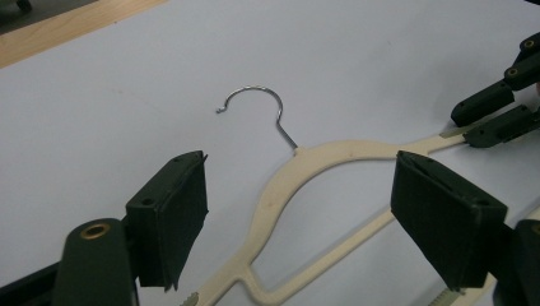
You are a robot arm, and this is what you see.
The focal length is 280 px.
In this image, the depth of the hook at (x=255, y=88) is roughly 239 millimeters.
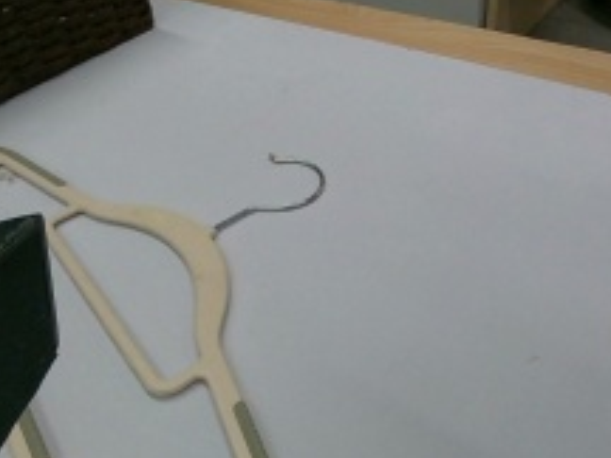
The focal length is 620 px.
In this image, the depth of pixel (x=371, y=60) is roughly 467 millimeters.
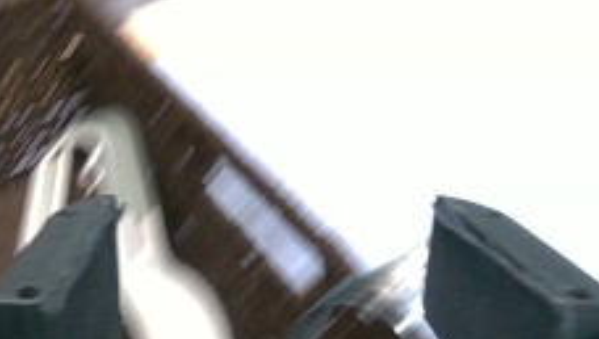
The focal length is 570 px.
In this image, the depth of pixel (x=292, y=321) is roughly 238 millimeters.
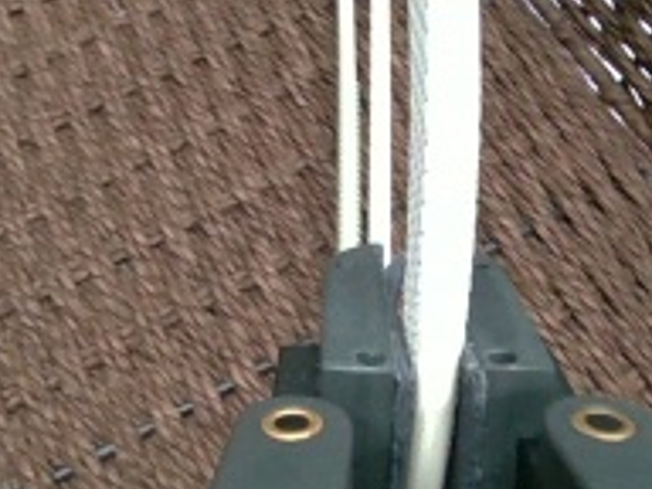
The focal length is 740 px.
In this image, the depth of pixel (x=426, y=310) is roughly 82 millimeters.
